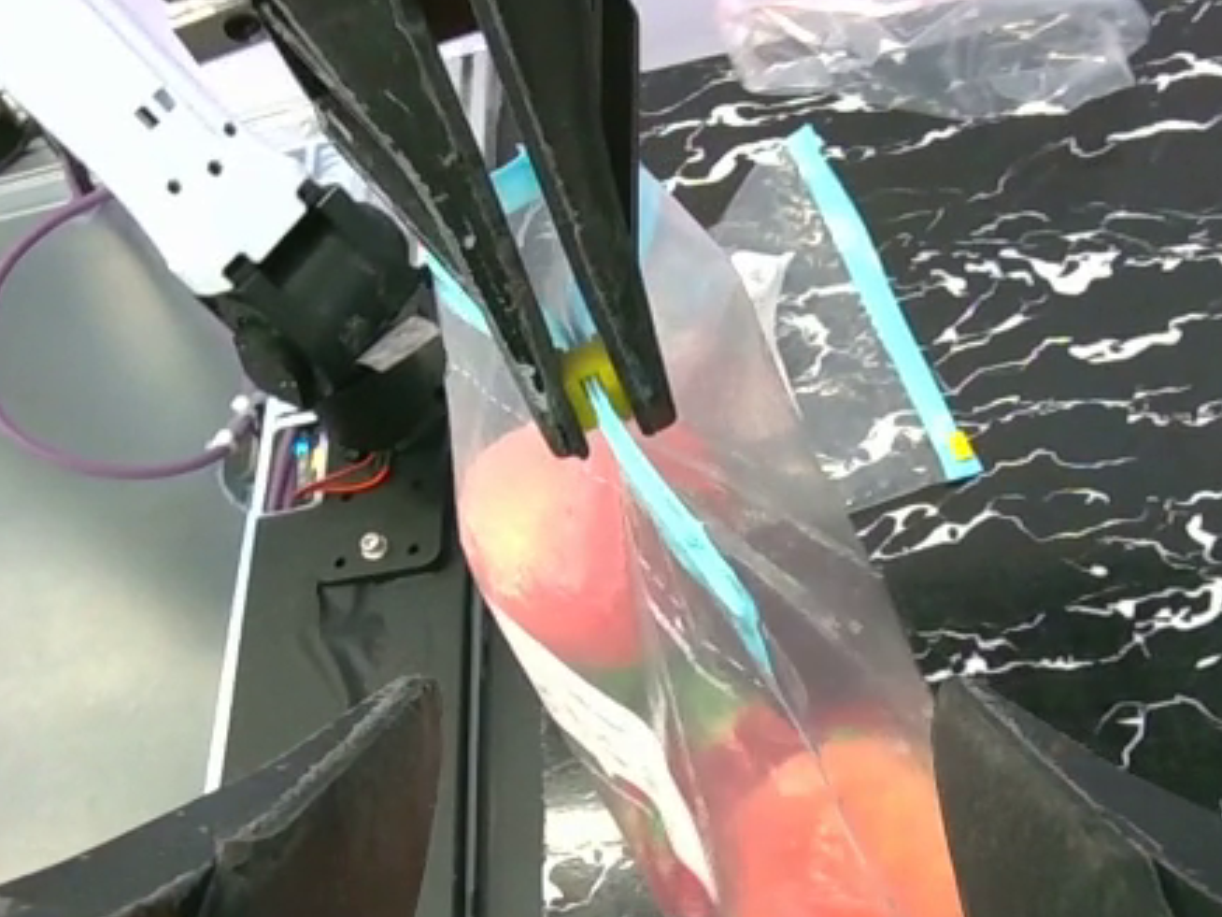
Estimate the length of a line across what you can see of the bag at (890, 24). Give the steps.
True size ~ 25.7 cm
Opposite edges: (716, 7), (1137, 49)
Size in the image = sqrt((1137 - 716)**2 + (49 - 7)**2) = 423 px
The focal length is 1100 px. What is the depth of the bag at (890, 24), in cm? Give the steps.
Depth = focal length * true size / size in the image = 1100 * 25.7 / 423 = 66.8 cm
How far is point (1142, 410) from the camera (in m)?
0.519
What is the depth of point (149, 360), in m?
0.675
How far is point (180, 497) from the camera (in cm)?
61.5
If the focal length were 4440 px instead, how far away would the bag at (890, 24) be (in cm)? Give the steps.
Depth = focal length * true size / size in the image = 4440 * 25.7 / 423 = 269.8 cm
